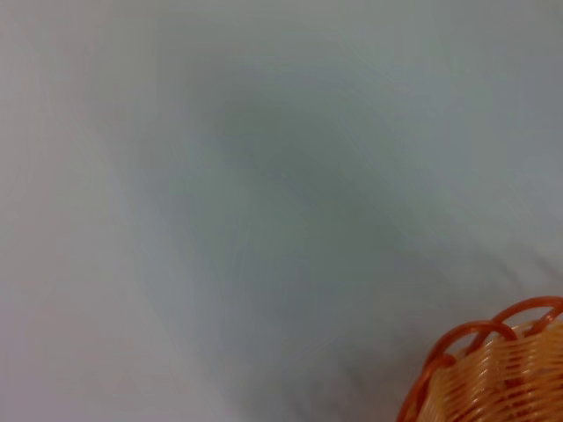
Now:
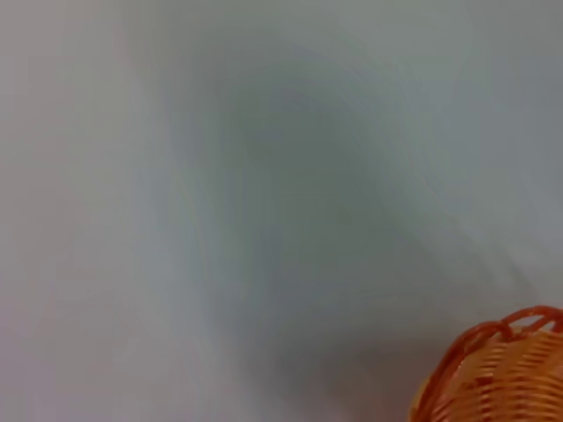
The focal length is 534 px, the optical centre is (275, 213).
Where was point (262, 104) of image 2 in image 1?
[230, 137]
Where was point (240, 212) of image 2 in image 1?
[228, 257]
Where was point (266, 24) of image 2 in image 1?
[218, 53]
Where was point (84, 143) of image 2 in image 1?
[54, 217]
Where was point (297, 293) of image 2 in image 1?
[305, 332]
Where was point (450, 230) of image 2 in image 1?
[457, 230]
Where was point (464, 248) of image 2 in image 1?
[475, 246]
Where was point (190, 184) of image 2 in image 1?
[170, 237]
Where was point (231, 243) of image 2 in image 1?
[225, 292]
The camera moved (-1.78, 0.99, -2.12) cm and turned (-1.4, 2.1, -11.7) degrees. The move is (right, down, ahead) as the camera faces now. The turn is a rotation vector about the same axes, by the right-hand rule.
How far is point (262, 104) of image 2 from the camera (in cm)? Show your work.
Same point in image 1: (230, 137)
Lens distortion: small
Corrected for the turn = (230, 137) rotated by (1.4, -2.1, 11.7) degrees = (228, 114)
Disparity in x = 228 − 262 = -34 px
Pixels from centre = 228 − 275 = -47 px
Depth = (focal length × move right − pixels from centre × move ahead) / disparity = (534 × (-1.78) − (-47) × (-2.12)) / (-34) = (-950.52 − 99.64) / (-34) = -1050.16 / (-34) = 30.9 cm
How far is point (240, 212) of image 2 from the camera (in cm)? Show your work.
Same point in image 1: (228, 257)
Lens distortion: small
Corrected for the turn = (228, 257) rotated by (1.4, -2.1, 11.7) degrees = (202, 232)
Disparity in x = 202 − 240 = -38 px
Pixels from centre = 202 − 275 = -73 px
Depth = (focal length × move right − pixels from centre × move ahead) / disparity = (534 × (-1.78) − (-73) × (-2.12)) / (-38) = (-950.52 − 154.76) / (-38) = -1105.28 / (-38) = 29.1 cm
